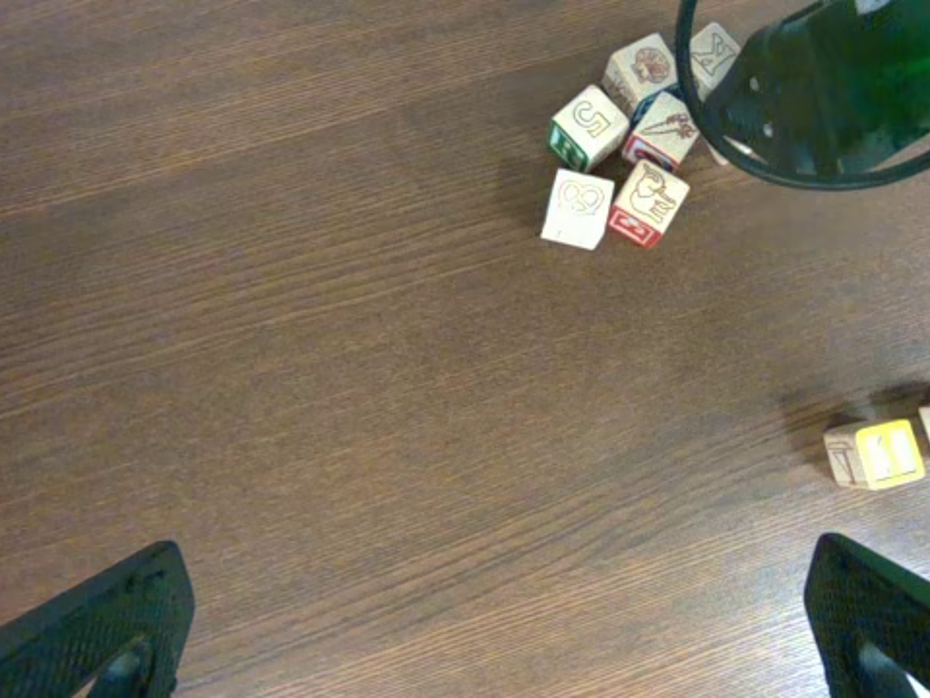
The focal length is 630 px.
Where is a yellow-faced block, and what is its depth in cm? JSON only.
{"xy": [874, 448], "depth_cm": 30.9}
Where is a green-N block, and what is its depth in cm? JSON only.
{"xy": [564, 146], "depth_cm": 34.2}
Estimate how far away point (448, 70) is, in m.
0.365
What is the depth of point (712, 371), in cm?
34.6
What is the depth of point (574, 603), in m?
0.326
